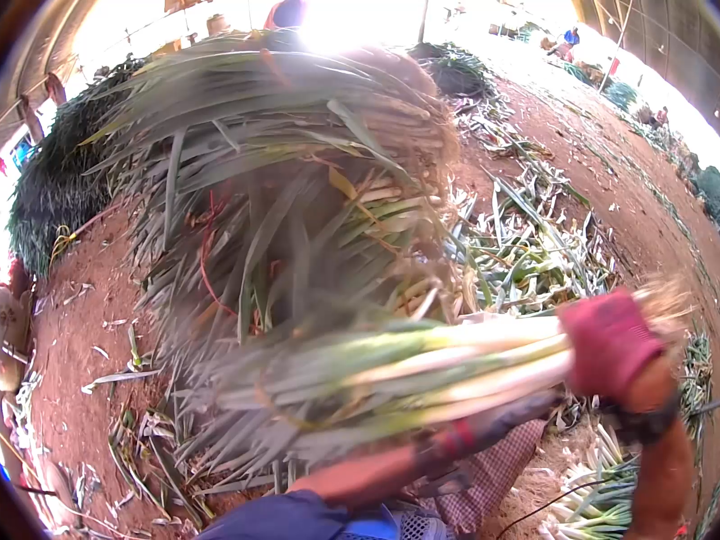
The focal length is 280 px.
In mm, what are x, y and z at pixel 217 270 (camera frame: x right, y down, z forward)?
(-284, 0, 498)

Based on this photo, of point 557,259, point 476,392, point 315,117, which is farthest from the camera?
point 557,259

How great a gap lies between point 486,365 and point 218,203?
22.82 inches

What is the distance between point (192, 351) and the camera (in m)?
0.586

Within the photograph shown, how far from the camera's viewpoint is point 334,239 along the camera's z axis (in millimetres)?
576

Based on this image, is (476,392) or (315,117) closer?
(476,392)

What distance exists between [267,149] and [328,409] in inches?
20.87

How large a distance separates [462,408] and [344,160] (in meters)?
0.554

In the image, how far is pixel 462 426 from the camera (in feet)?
0.874

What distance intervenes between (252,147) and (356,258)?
0.343 meters

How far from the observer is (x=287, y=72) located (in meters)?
0.420

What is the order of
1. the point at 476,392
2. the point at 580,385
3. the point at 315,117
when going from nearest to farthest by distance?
the point at 580,385 → the point at 476,392 → the point at 315,117

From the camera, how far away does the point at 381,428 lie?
32.6 cm

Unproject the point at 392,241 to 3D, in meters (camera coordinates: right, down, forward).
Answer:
(0.078, -0.070, 0.660)

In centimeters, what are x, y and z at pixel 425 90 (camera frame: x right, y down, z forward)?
(18.8, -54.3, 68.3)

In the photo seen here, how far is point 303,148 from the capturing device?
60.4 centimetres

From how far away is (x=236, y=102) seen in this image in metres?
0.414

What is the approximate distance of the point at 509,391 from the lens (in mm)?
260

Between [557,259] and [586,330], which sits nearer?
[586,330]

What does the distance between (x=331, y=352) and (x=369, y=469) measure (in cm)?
17.1

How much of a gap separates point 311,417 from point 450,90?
236.7cm

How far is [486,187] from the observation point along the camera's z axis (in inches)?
50.78

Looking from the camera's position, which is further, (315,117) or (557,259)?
(557,259)
